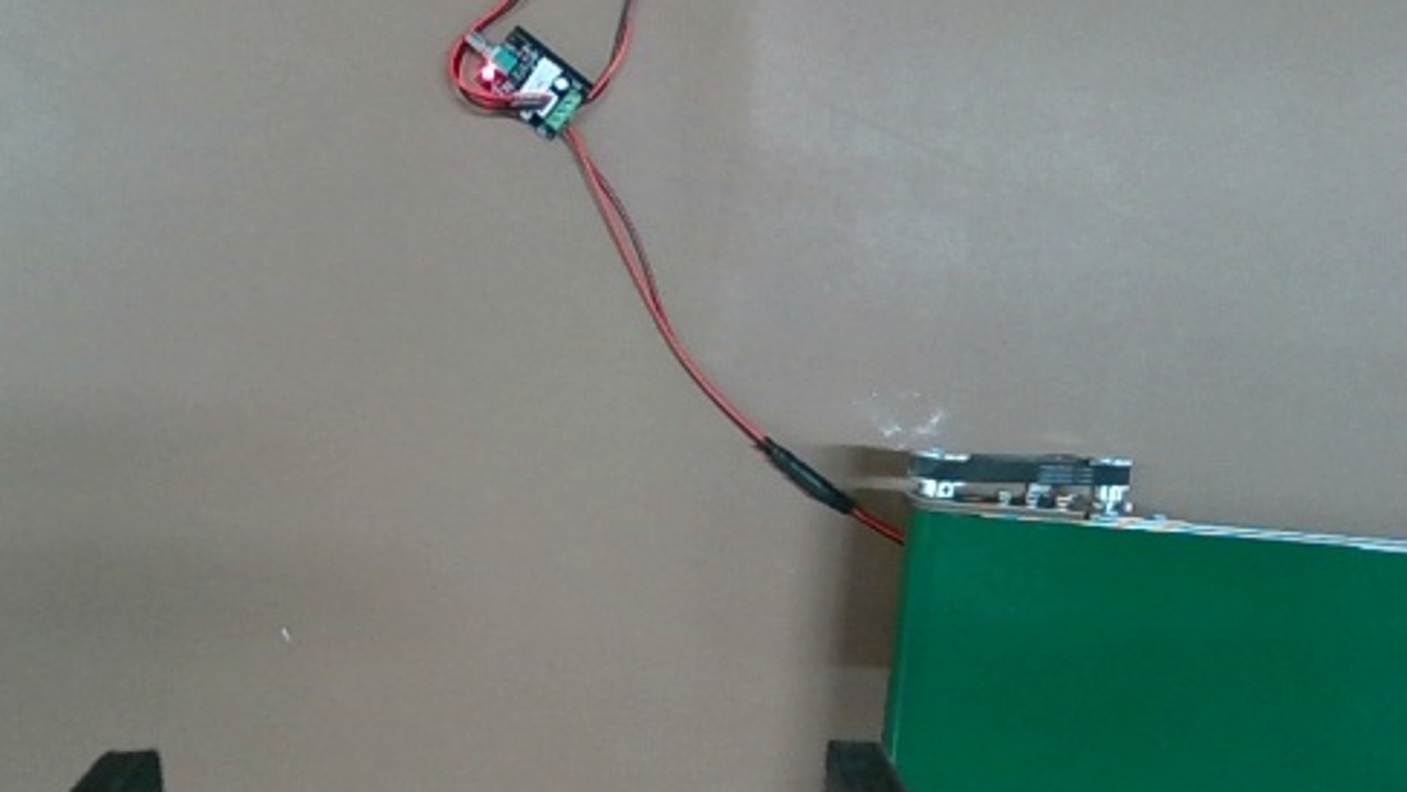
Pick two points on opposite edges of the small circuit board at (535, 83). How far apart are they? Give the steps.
Actual span ≈ 5.1 cm
Opposite edges: (492, 48), (572, 113)
Span in the image = √((572 - 492)² + (113 - 48)²) = 103 px
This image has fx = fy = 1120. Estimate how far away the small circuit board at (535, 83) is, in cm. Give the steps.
Depth = focal length · actual span / span in the image = 1120 · 5.1 / 103 = 55.5 cm
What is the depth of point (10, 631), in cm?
57.2
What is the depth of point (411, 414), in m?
0.575
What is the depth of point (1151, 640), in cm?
53.1
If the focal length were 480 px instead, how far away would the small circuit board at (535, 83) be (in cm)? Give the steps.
Depth = focal length · actual span / span in the image = 480 · 5.1 / 103 = 23.8 cm
